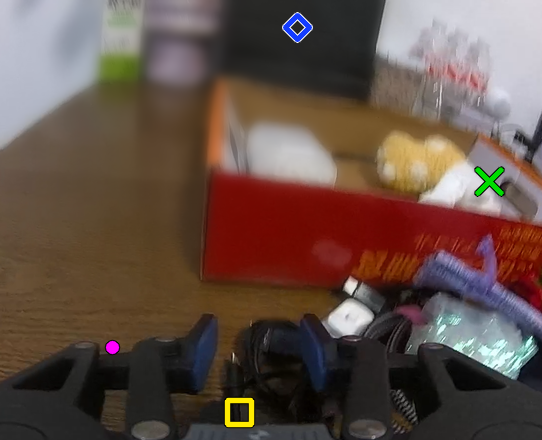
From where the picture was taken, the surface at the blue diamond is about 22.1 in away.
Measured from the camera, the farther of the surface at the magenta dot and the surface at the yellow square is the surface at the magenta dot.
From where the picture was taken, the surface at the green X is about 15.2 in away.
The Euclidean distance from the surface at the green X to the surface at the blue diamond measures 15.4 in.
